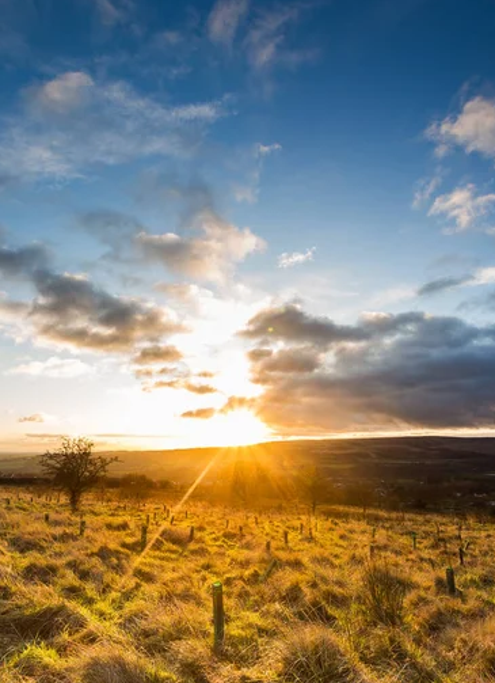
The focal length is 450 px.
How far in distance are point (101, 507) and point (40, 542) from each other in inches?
1028

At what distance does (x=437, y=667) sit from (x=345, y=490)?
72.3m

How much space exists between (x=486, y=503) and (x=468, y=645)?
233 ft

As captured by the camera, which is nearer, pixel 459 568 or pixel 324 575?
pixel 324 575

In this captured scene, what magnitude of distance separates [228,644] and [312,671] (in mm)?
2512

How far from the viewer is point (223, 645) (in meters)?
8.34

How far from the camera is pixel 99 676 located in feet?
21.9

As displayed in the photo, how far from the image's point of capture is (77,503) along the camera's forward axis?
39.5 m

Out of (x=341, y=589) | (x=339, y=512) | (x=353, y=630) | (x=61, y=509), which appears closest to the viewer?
(x=353, y=630)

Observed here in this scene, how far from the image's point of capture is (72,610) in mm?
9459

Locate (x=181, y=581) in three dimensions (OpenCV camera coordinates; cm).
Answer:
(-199, 725, 1345)

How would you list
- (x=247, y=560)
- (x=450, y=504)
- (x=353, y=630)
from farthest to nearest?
(x=450, y=504), (x=247, y=560), (x=353, y=630)

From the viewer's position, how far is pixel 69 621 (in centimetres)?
905

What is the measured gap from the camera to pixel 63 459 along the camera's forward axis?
38439 millimetres

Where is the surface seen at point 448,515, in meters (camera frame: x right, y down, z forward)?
(23.85, 20.87, 53.23)

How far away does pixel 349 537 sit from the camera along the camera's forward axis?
2859 centimetres

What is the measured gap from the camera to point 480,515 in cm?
5347

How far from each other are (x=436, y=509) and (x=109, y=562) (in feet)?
184

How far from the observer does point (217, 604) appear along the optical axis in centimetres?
851

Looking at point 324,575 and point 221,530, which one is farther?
point 221,530

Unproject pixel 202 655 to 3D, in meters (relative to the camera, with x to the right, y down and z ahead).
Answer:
(-0.78, 5.52, 7.82)

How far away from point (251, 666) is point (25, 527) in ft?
53.8

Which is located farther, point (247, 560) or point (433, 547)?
point (433, 547)
